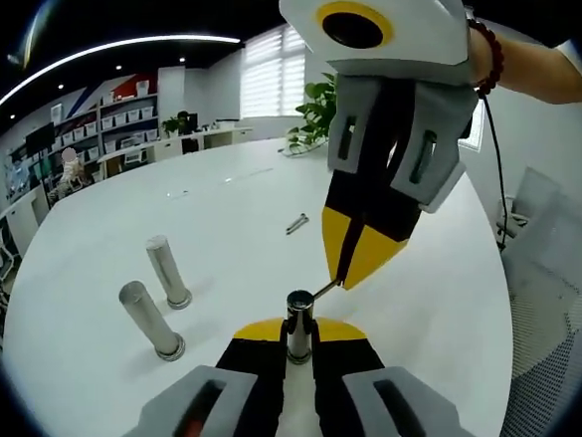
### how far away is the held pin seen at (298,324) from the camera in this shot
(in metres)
0.103 m

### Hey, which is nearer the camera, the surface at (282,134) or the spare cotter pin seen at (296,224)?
the spare cotter pin seen at (296,224)

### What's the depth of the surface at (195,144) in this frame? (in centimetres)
365.4 cm

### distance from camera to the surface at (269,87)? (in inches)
129.0 in

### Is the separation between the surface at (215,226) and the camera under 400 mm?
yes

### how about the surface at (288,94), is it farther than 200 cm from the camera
yes

